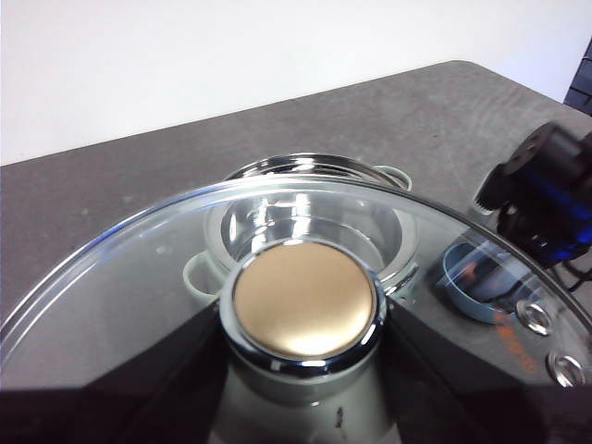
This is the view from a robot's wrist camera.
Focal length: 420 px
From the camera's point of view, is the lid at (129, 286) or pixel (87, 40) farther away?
Pixel (87, 40) is the farther one.

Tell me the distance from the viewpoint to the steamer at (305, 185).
Around 19.2 centimeters.

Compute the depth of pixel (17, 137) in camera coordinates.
About 75.2 centimeters.

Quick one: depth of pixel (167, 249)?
Roughly 18.0 centimeters from the viewpoint.

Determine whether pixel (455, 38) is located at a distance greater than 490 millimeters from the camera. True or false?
True.

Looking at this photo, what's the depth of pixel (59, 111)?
The camera is 76.0 centimeters from pixel (59, 111).

